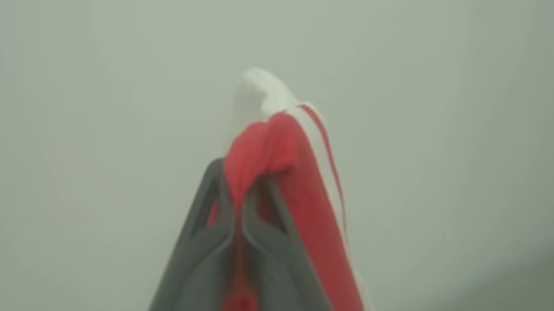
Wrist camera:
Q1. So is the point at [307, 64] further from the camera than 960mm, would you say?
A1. No

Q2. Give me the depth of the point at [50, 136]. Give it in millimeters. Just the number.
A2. 488

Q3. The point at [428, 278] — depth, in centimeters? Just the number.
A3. 81.2

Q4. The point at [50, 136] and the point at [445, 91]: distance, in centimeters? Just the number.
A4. 59.5

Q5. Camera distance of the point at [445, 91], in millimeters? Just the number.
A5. 708

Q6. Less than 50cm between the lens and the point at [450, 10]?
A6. No

